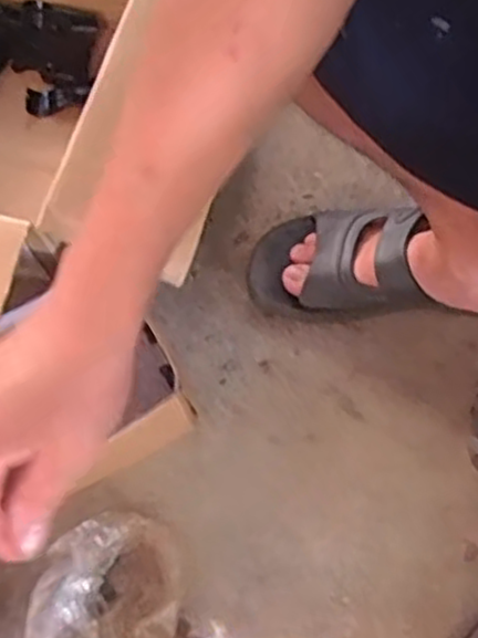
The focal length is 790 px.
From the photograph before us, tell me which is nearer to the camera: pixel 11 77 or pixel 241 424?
pixel 241 424

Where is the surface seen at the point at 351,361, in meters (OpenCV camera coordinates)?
(0.106, 0.038, 0.749)

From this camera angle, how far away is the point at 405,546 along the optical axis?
689mm

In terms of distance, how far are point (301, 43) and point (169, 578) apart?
0.462 meters

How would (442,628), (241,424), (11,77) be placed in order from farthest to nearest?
(11,77) > (241,424) > (442,628)

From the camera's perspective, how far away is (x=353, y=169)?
0.813 m

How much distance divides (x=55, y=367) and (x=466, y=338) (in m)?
0.450

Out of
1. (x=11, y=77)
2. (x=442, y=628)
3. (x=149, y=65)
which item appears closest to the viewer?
(x=149, y=65)

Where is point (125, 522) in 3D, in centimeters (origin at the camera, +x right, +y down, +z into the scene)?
(-9.0, 16.3, 70.5)

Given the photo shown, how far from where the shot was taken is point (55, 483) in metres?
0.430

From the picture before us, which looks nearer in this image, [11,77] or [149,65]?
[149,65]

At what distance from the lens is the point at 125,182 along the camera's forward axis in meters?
0.391

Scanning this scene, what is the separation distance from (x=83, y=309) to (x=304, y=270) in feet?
1.220

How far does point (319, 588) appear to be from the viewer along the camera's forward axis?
0.675m

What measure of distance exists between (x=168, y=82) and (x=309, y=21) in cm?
7.6

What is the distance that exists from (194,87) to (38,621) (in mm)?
470

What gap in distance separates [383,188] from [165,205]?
1.458ft

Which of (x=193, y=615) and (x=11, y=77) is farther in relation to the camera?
(x=11, y=77)

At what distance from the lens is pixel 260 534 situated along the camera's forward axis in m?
0.697

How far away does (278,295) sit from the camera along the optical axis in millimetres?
752

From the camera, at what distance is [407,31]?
45.6 centimetres

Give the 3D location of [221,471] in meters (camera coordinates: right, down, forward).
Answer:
(-0.012, 0.130, 0.731)

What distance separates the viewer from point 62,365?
0.402m
